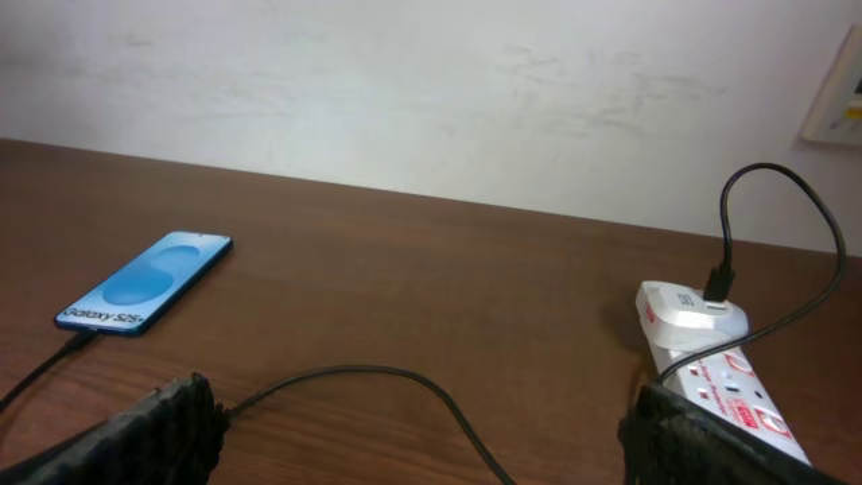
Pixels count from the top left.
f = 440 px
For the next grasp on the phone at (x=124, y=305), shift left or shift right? left
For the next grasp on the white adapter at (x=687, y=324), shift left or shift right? right
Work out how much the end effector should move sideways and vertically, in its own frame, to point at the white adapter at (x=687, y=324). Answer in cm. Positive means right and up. (19.5, -12.2)
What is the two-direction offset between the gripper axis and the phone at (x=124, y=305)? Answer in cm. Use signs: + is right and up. (-25.7, -13.0)
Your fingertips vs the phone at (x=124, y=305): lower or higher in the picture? lower
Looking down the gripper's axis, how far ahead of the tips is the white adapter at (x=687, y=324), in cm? 20.2
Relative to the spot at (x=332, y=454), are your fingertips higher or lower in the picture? higher
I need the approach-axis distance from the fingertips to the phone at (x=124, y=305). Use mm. 237
